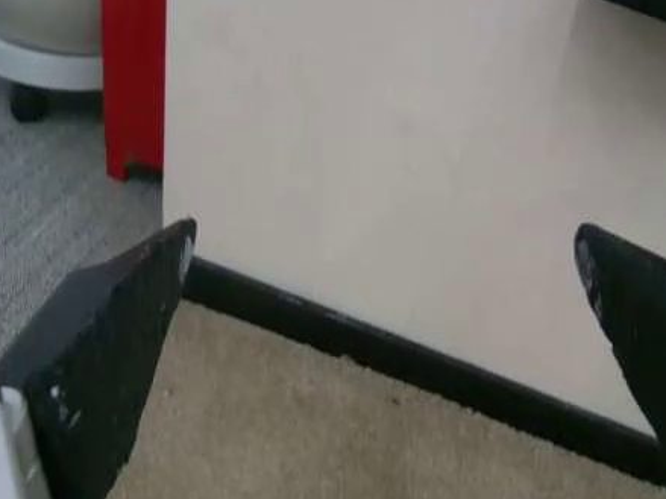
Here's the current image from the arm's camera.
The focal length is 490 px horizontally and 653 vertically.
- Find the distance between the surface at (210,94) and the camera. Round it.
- around 0.56 m
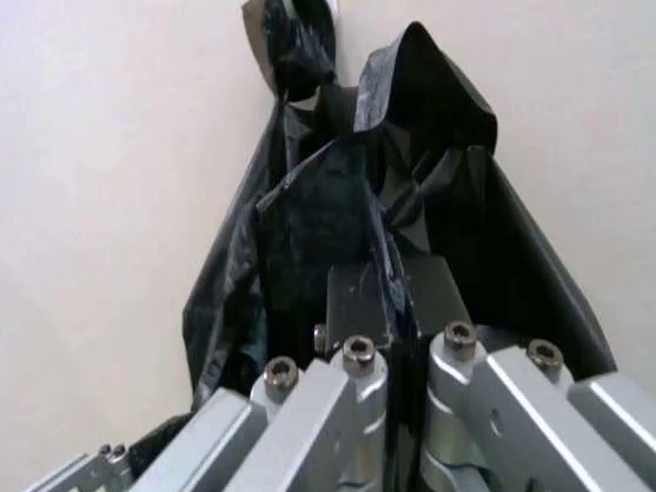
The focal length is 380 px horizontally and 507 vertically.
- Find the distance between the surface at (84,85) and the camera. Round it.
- around 0.38 m
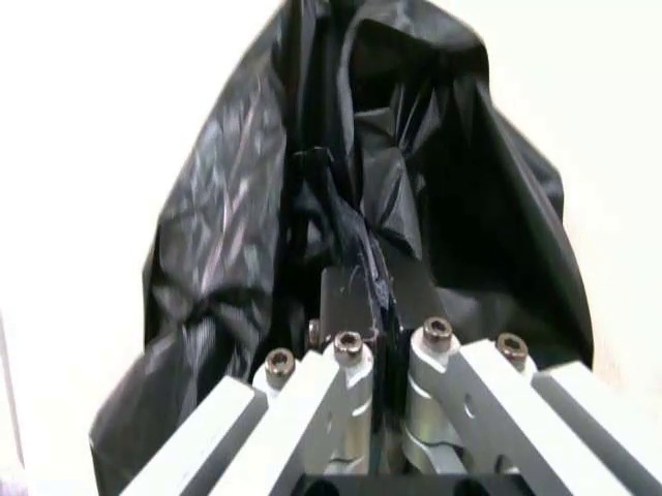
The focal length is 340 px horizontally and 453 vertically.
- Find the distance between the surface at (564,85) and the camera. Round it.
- around 0.21 m
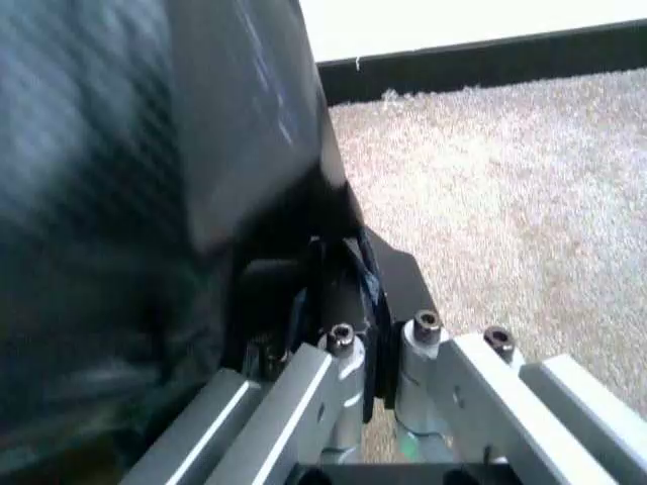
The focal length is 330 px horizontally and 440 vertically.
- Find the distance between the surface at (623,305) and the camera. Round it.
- around 0.30 m
